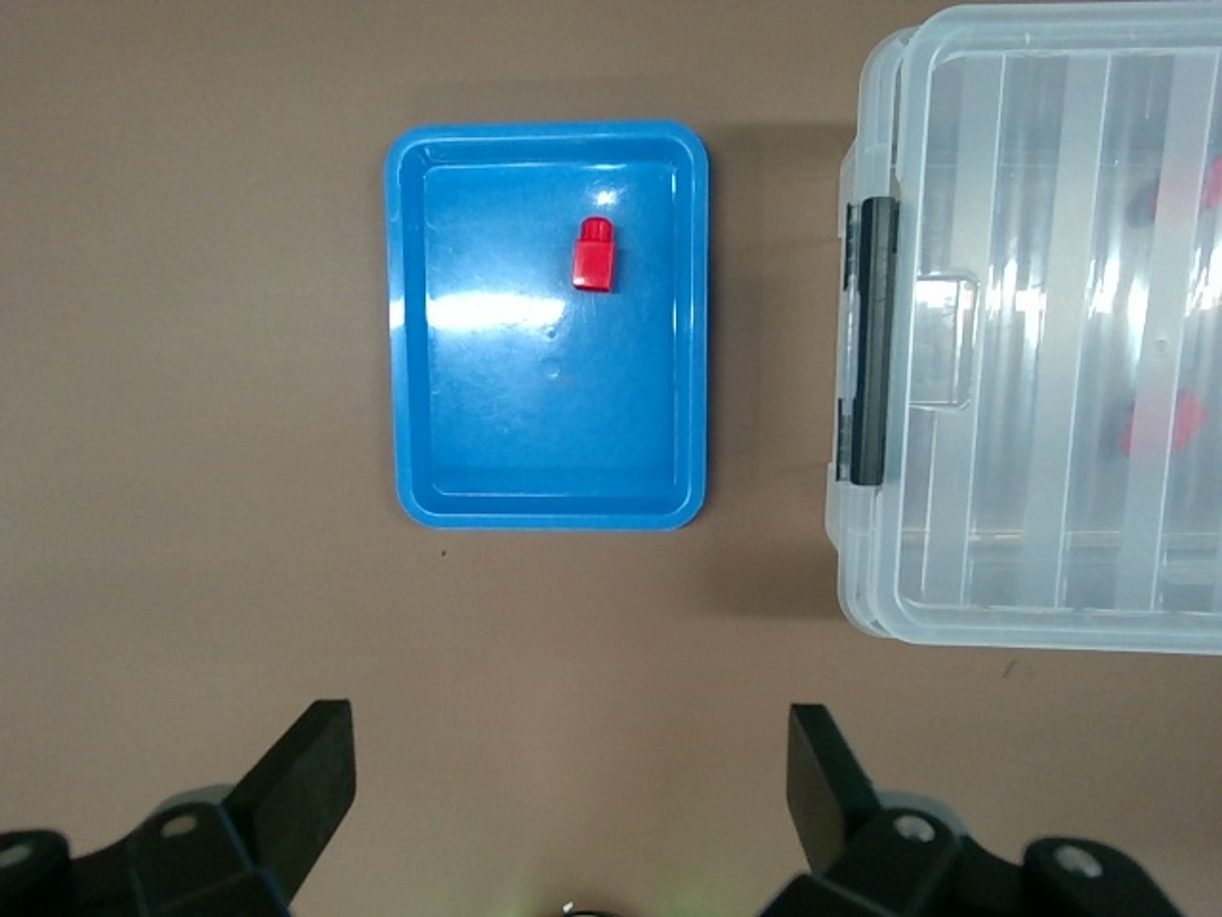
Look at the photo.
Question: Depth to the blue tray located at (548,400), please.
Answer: 64.5 centimetres.

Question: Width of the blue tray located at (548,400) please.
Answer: 26.3 centimetres.

